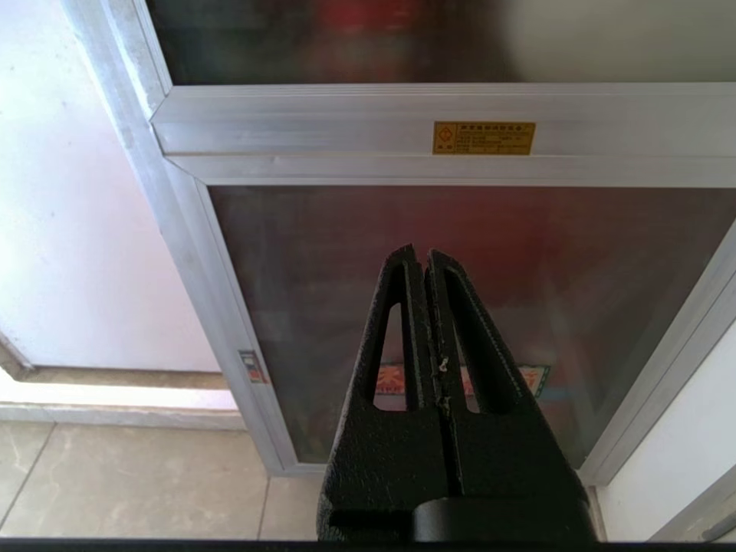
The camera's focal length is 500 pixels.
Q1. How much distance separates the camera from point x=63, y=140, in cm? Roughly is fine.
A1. Around 77 centimetres

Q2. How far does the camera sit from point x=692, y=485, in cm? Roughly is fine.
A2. Around 66 centimetres

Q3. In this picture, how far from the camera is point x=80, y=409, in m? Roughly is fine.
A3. Around 1.28 metres

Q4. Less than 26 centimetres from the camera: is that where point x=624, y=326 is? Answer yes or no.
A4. No

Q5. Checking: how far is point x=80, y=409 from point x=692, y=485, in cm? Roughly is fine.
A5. Around 134 centimetres

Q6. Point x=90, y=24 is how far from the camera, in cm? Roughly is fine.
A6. Around 40 centimetres

